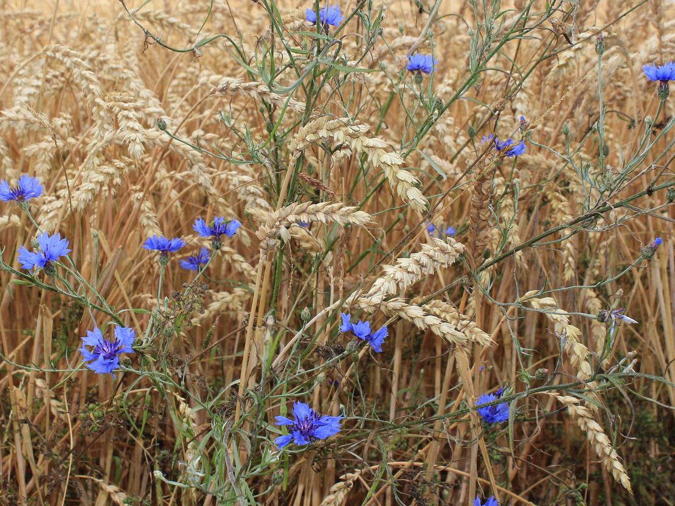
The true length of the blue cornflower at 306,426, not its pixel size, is 3.8 cm.
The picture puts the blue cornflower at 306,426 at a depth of 45.5 cm.
